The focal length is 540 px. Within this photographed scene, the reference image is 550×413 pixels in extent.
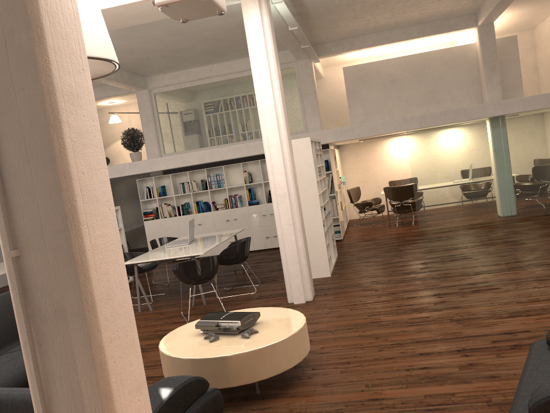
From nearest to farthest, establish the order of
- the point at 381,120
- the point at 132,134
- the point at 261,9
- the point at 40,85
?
1. the point at 40,85
2. the point at 261,9
3. the point at 381,120
4. the point at 132,134

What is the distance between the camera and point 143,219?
607 inches

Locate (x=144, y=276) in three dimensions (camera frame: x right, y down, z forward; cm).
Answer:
(-336, 179, 1382)

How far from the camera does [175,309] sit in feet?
31.6

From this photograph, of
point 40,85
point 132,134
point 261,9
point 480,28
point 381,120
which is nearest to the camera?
point 40,85

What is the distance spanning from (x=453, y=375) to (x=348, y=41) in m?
11.0

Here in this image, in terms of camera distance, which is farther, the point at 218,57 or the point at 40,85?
the point at 218,57

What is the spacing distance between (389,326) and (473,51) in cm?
1013

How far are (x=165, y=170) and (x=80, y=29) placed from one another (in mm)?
13239

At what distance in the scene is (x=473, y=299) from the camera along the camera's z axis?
747 cm

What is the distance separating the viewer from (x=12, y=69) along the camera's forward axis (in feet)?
7.64

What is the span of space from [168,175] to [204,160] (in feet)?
5.02

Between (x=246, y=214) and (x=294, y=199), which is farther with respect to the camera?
(x=246, y=214)

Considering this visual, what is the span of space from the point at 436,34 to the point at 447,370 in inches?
429

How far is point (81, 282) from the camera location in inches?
93.9

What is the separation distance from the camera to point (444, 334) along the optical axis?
6298mm

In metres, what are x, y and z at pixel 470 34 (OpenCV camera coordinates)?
(5.44, -4.77, 14.83)

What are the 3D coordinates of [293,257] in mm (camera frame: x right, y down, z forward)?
(293, 820, 8644)

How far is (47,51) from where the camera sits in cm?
233

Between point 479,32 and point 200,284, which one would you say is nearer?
point 200,284

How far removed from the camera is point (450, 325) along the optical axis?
657cm

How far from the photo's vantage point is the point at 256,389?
5467mm

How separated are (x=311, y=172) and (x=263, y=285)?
240cm
